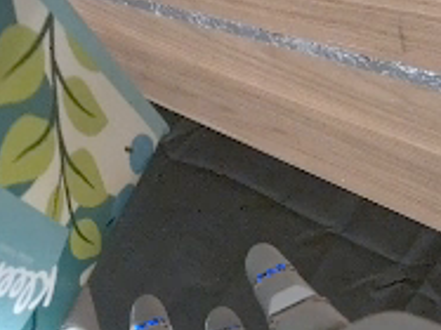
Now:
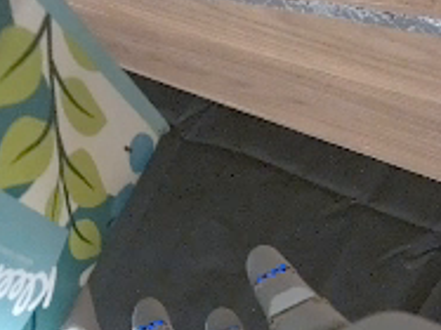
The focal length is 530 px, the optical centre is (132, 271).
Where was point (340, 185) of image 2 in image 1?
[316, 213]
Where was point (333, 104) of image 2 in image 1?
[313, 137]
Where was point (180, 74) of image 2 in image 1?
[170, 95]
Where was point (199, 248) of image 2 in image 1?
[178, 265]
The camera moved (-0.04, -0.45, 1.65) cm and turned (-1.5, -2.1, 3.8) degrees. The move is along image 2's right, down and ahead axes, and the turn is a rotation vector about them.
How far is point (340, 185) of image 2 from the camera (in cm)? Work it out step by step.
Match in image 1: (316, 213)
Lens distortion: small, but non-square pixels can throw off triangulation
Depth ≈ 63.5 cm
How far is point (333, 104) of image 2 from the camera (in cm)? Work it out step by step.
Match in image 1: (313, 137)
Lens distortion: small, but non-square pixels can throw off triangulation
Depth ≈ 54.4 cm
